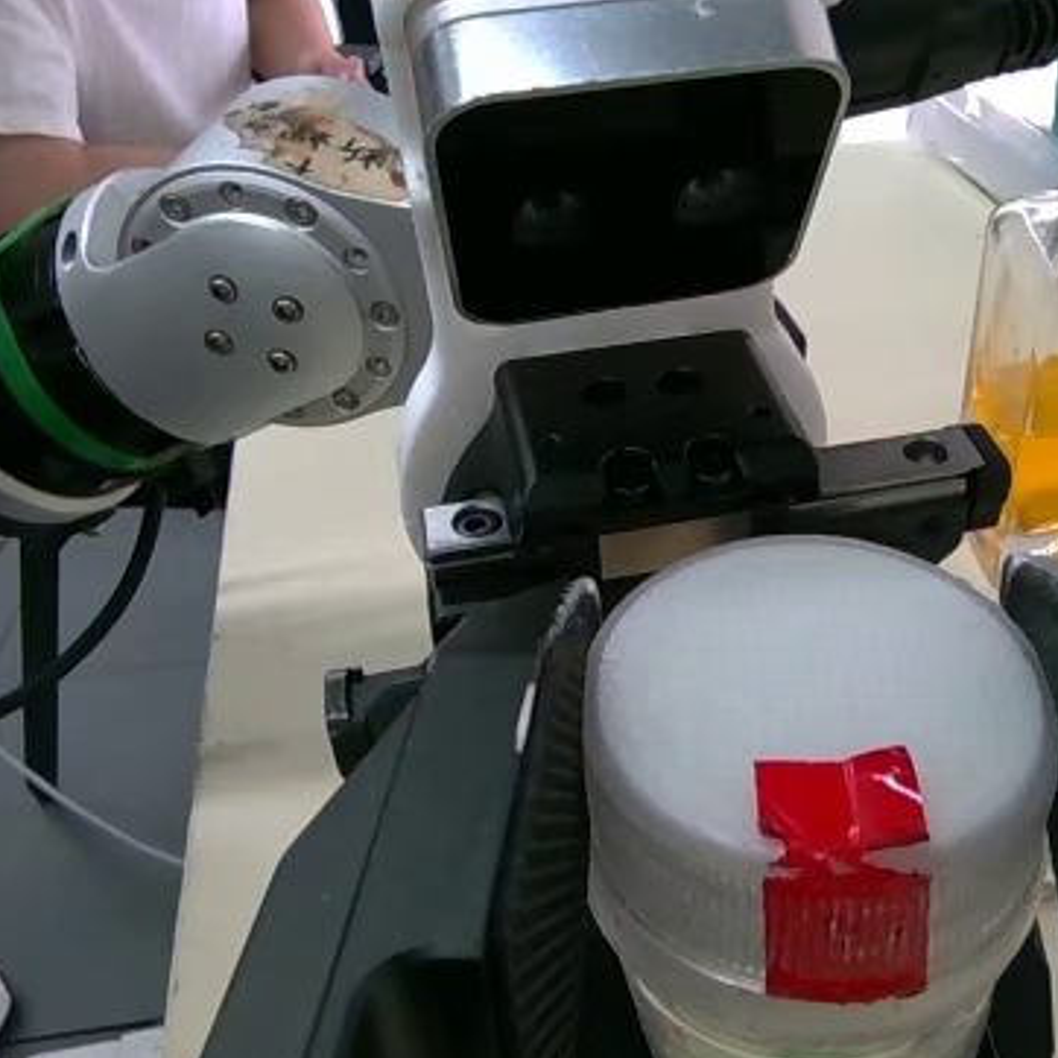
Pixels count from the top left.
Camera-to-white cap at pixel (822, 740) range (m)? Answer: 0.083
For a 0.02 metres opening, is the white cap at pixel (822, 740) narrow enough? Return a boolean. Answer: False
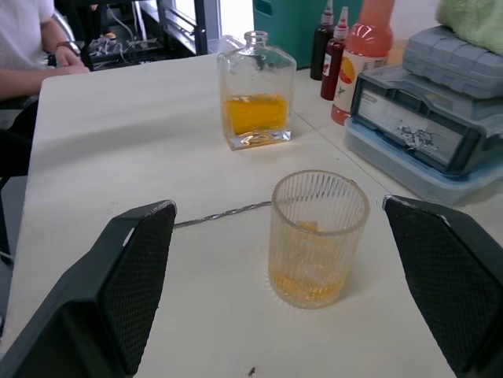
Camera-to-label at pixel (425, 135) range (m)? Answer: 0.340
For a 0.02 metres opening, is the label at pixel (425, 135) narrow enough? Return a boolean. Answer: False
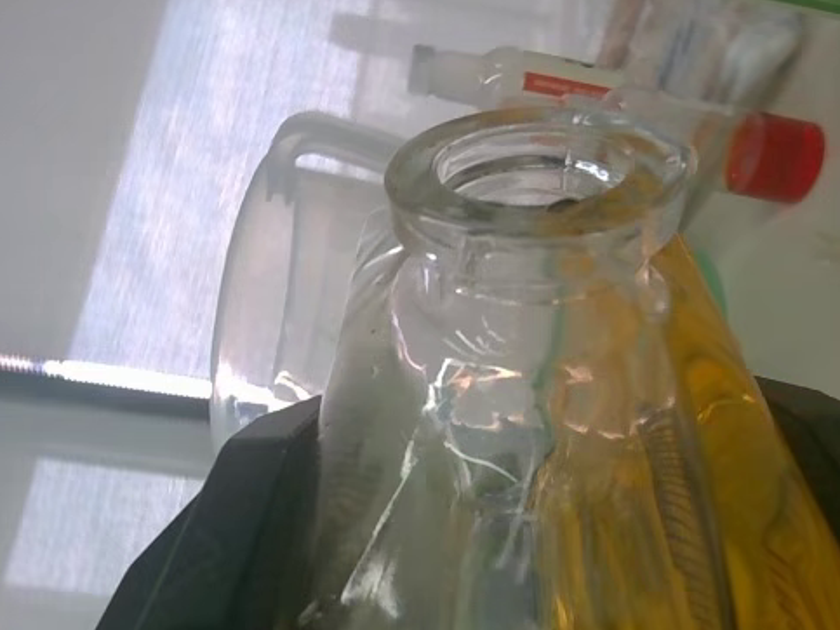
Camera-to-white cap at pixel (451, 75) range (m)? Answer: 0.544
